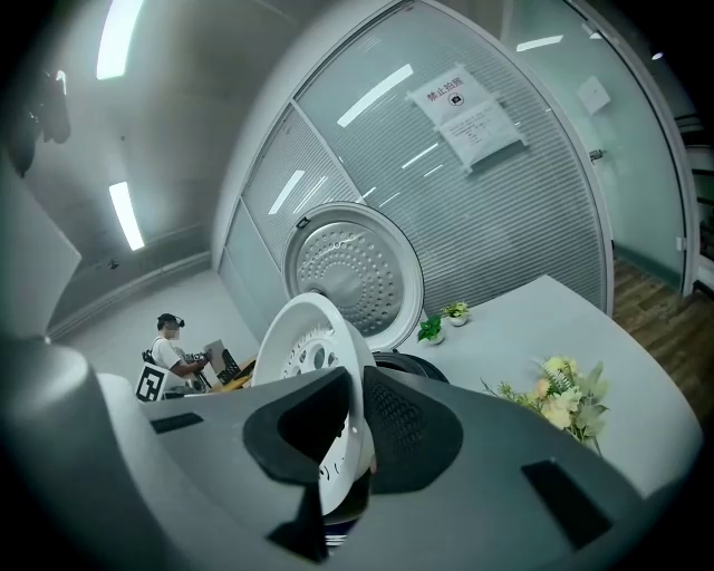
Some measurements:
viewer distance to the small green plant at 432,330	51.0 cm
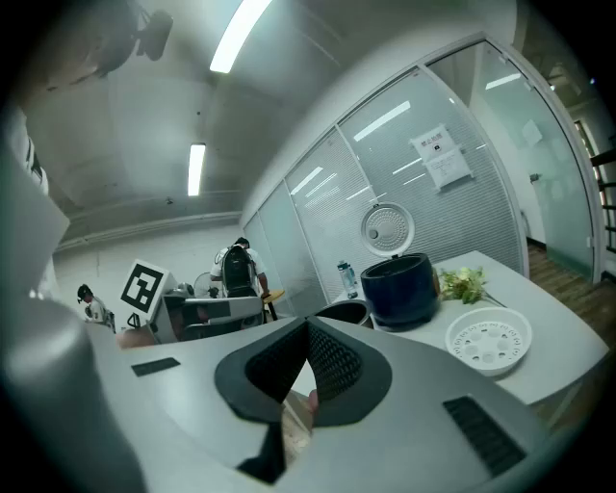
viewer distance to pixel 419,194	101.0 cm
